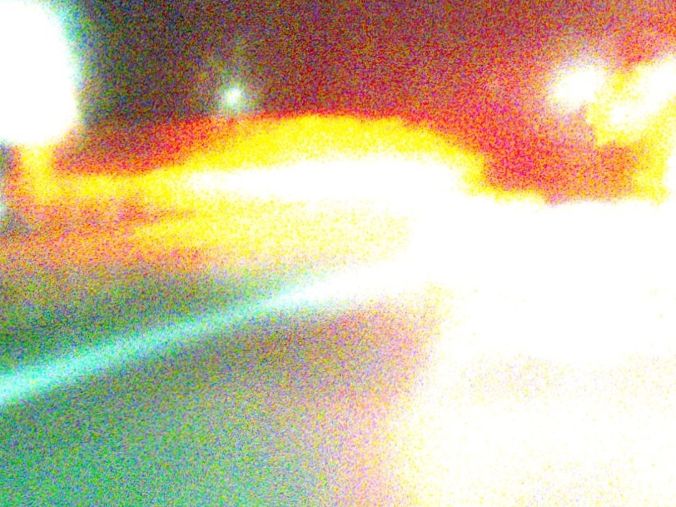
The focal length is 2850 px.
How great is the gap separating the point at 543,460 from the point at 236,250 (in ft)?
39.6

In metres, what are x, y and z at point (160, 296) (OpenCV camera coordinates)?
(-1.55, 0.37, 25.15)

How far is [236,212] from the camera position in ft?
82.9

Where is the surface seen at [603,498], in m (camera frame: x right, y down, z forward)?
(1.13, 1.04, 12.19)

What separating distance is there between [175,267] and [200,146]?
3.59 feet

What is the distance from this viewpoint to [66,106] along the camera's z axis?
82.3 feet

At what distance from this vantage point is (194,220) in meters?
25.4

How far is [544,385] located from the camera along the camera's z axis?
50.0ft

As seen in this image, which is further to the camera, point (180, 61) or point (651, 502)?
point (180, 61)

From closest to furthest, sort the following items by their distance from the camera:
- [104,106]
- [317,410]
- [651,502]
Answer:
[651,502], [317,410], [104,106]

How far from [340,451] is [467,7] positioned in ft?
39.3

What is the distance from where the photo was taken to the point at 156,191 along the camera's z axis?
25178mm

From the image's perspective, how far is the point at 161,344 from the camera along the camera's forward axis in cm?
2037

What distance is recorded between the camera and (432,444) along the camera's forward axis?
13.8 m

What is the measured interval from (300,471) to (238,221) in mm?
12614

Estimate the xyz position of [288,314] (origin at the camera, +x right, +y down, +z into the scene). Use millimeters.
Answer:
(-423, 518, 24605)

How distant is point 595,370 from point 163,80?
10.6 m

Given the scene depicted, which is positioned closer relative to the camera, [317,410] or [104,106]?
[317,410]

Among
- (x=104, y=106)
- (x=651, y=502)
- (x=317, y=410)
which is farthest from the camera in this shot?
(x=104, y=106)

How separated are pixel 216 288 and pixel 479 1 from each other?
3.41 meters

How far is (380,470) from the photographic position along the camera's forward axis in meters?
13.0

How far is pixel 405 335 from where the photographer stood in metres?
15.3
